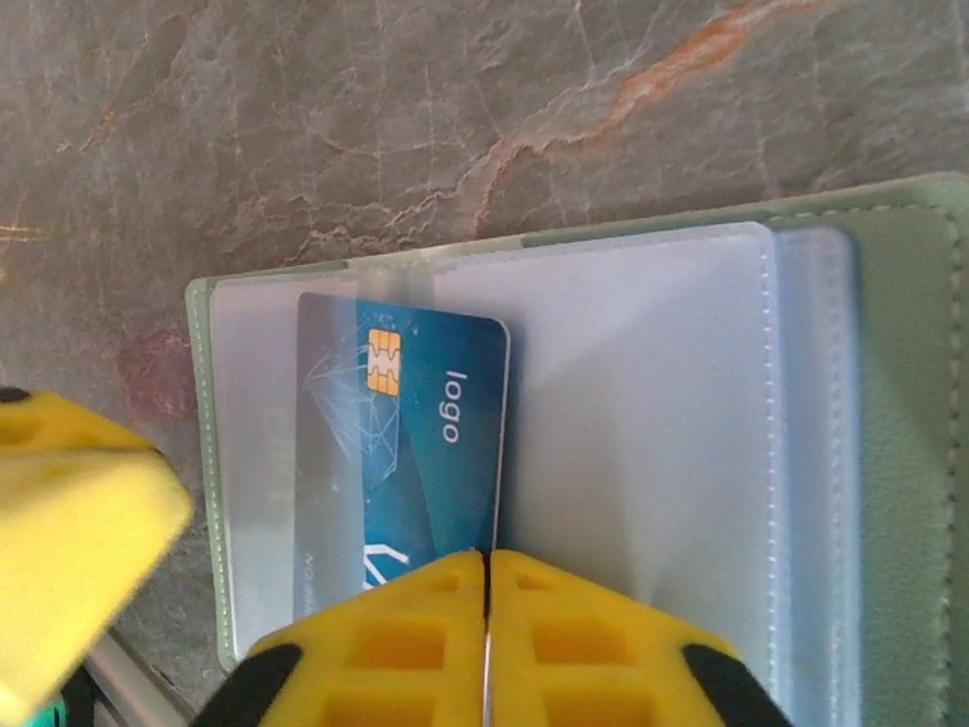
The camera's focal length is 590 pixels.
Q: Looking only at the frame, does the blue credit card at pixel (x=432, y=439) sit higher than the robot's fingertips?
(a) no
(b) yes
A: b
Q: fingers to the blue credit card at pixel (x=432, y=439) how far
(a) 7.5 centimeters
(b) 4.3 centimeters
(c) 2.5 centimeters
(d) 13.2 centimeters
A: c
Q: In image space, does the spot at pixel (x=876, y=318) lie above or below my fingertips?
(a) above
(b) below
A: a
